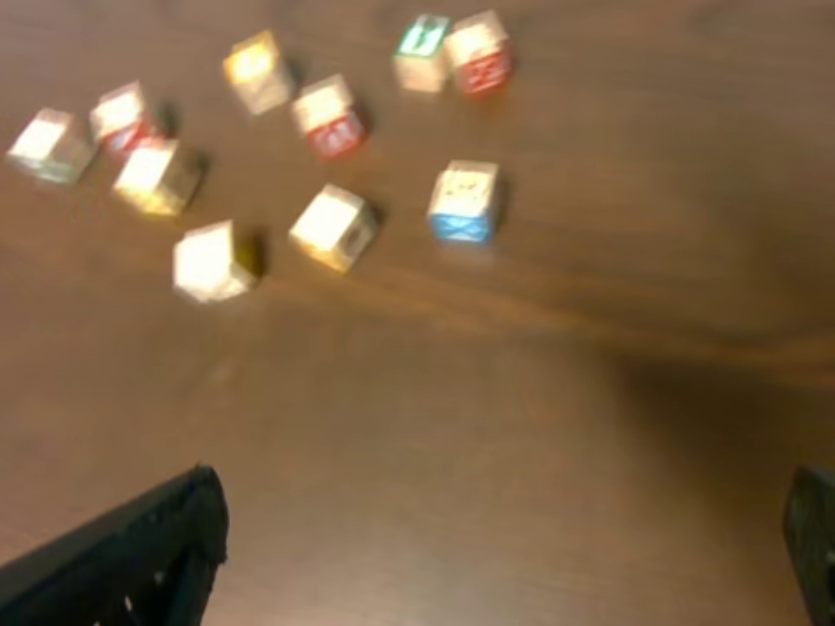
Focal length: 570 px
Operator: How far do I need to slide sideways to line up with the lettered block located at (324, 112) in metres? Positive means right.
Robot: -0.110
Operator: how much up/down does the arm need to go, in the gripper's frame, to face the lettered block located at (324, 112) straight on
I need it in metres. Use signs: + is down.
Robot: -0.038
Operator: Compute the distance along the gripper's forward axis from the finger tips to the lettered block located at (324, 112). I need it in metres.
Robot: 0.303
